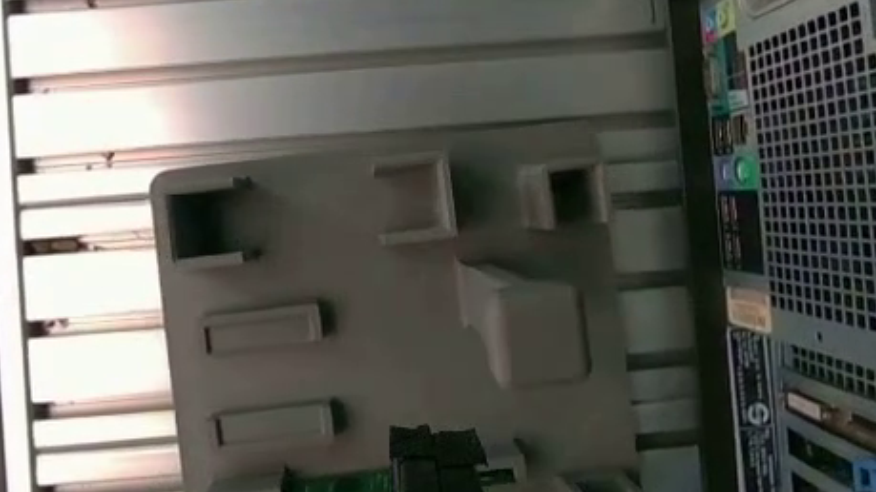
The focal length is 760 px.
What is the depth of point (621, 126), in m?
0.376
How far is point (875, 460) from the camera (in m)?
0.246
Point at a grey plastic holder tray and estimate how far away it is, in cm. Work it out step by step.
Location: (378, 287)
Opposite edges: (171, 355), (612, 286)
Apparent span = √((612 − 171)² + (355 − 286)²) = 446 px
Physical span ≈ 21.4 cm
Distance from the camera = focal length × physical span ÷ apparent span = 760 × 21.4 ÷ 446 = 36.5 cm
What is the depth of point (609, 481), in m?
0.361
